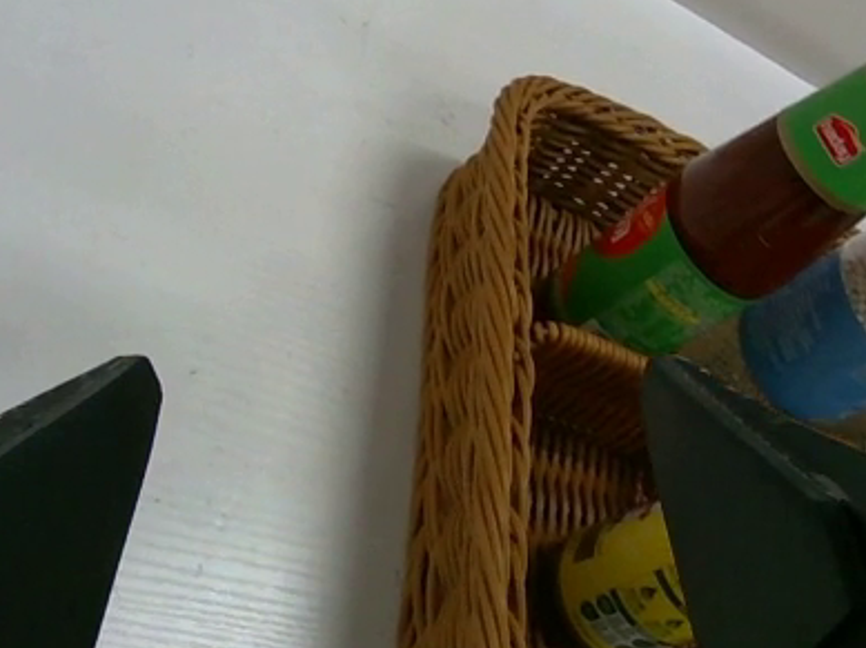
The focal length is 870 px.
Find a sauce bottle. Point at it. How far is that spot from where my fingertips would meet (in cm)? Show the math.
Where the fingertips would meet: pixel (394, 376), depth ≈ 14.9 cm
Sauce bottle: pixel (773, 199), depth ≈ 26.7 cm
Forward = object depth − fingertip depth = 26.7 − 14.9 = 11.8 cm
Right of the fingertips ≈ 11.3 cm
Down from the fingertips ≈ -4.1 cm
Straight-line distance = √(forward² + right² + down²) = √(11.8² + 11.3² + (-4.1)²) = 16.8 cm
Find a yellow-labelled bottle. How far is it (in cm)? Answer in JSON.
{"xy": [608, 588], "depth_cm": 26.1}
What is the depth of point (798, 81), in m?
0.626
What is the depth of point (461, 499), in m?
0.256
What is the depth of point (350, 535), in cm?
27.7
